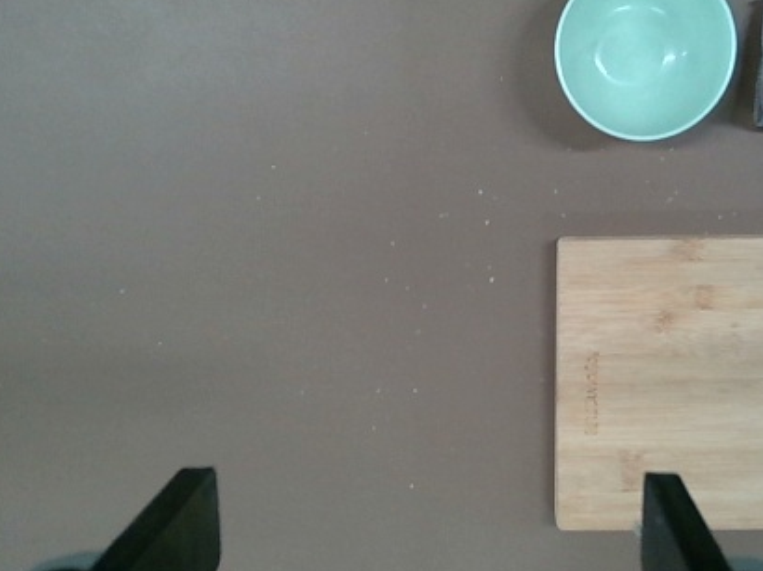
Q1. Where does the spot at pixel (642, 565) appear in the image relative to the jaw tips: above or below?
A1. The spot at pixel (642, 565) appears below the jaw tips in the image.

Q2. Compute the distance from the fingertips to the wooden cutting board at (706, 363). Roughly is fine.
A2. Distance is 43 centimeters.

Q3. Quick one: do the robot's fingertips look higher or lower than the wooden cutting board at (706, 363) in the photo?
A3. In the photo, the robot's fingertips appear lower than the wooden cutting board at (706, 363).

